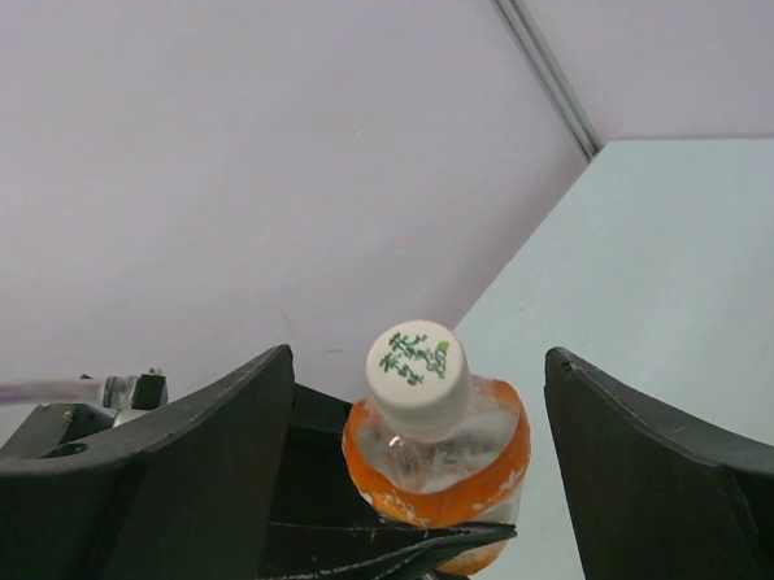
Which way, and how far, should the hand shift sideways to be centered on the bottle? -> About 0.6 centimeters to the right.
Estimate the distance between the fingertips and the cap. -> Approximately 0.5 centimeters.
